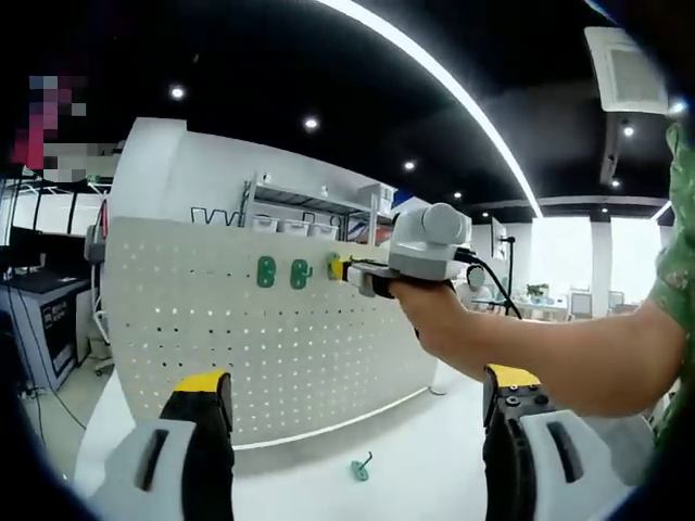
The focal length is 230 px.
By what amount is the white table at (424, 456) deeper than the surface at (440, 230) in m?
Approximately 0.09m
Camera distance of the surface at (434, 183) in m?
Approximately 4.01m
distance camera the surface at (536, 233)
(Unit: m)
Approximately 4.30m
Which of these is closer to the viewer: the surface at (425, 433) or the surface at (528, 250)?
The surface at (425, 433)
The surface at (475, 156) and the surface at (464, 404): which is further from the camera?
The surface at (475, 156)
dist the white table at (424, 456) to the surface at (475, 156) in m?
Approximately 3.78m
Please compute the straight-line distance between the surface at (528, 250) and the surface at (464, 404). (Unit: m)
Approximately 5.71m
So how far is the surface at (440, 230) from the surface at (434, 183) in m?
Approximately 4.37m
